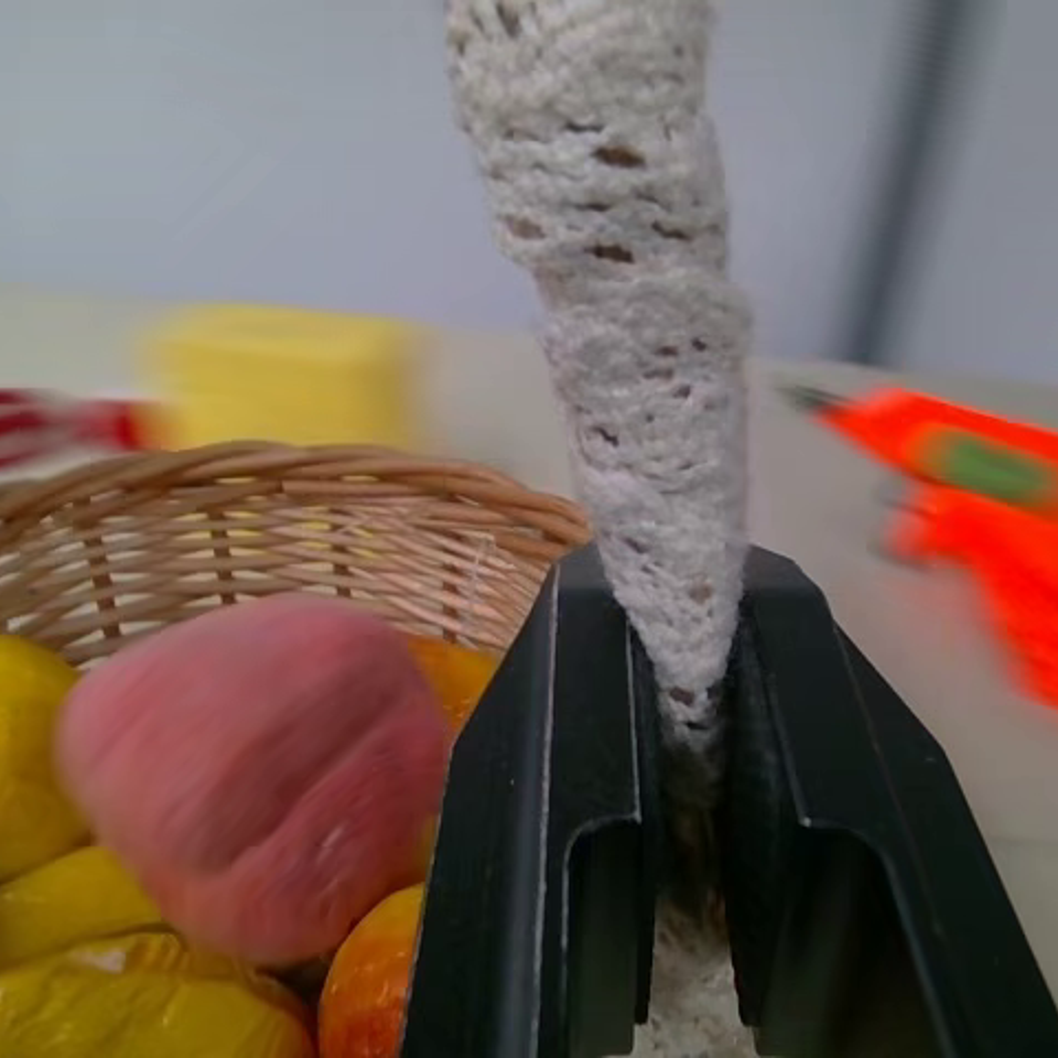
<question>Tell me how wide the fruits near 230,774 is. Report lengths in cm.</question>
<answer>6.4 centimeters</answer>
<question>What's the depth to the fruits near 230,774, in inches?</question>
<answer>5.8 inches</answer>
